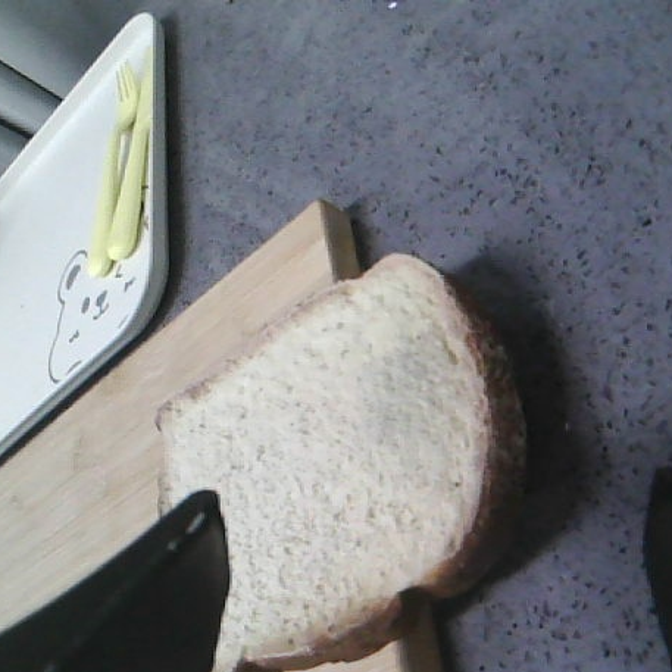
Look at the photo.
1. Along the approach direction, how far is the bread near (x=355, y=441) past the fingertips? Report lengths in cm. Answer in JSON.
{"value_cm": 8.2}
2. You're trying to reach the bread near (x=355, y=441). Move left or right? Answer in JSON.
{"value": "left"}
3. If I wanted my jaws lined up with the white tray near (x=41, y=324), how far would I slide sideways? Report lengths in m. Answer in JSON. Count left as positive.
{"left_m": 0.250}
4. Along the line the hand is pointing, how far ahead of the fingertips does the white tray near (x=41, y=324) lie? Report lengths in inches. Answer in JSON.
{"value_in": 13.2}
